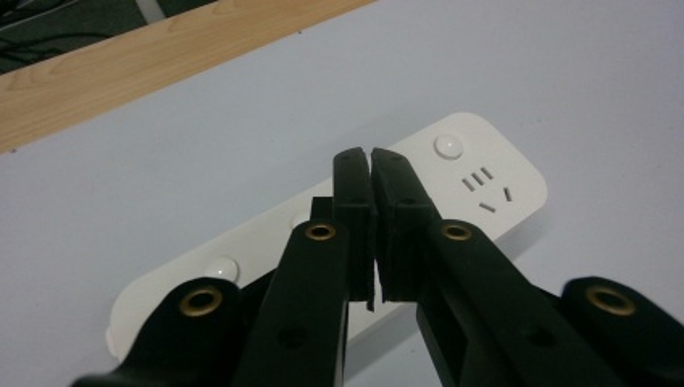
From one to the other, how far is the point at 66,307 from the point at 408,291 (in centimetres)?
17.4

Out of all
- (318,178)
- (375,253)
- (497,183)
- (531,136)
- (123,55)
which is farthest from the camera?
(123,55)

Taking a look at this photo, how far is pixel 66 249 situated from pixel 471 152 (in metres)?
0.218

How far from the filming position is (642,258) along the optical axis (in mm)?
191

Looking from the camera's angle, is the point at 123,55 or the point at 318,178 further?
the point at 123,55

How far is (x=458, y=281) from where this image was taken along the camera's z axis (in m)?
0.063

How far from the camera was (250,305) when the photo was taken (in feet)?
0.216

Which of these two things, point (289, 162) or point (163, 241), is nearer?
point (163, 241)

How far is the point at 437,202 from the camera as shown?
168mm

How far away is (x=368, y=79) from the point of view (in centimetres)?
24.7

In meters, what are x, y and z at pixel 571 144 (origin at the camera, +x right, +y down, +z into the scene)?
(0.150, -0.032, 0.227)

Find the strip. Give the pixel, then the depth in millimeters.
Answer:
[484, 173], 176 millimeters

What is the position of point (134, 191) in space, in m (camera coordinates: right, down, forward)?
(-0.119, -0.002, 0.200)

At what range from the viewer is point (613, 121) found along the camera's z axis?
237 millimetres

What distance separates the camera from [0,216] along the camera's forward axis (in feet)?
0.621

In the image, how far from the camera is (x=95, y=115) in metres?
0.247

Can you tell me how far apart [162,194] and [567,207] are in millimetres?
235

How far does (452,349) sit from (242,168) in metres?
0.170
